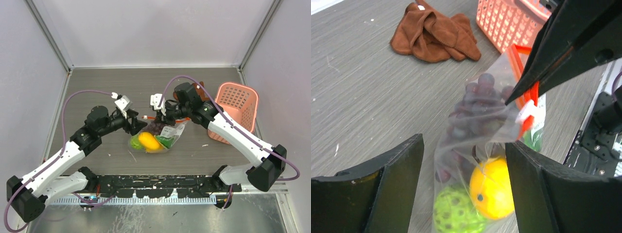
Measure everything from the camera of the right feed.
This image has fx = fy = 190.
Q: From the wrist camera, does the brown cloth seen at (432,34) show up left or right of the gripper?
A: left
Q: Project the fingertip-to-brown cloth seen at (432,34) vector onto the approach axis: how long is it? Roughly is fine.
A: 36 cm
